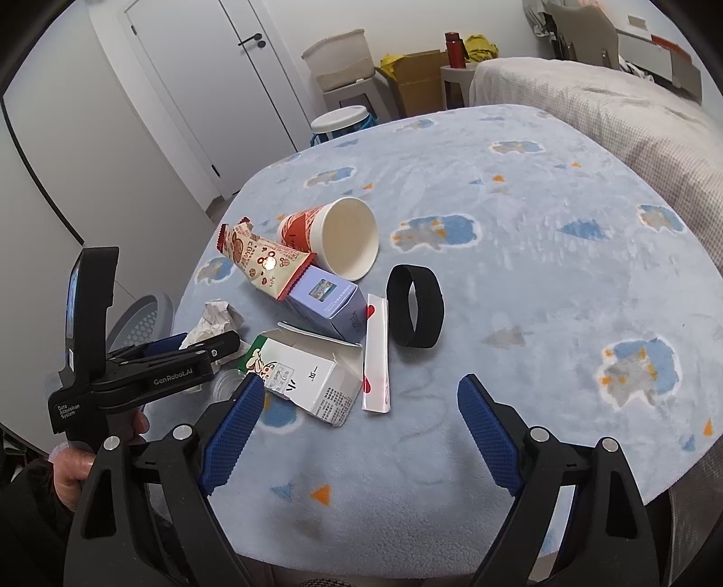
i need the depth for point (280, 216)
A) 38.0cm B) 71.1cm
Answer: A
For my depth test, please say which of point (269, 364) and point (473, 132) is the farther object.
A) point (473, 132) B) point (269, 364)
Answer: A
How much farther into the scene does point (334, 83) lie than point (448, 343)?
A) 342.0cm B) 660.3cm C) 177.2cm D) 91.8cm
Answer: D
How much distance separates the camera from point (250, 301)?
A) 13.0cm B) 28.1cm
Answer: B
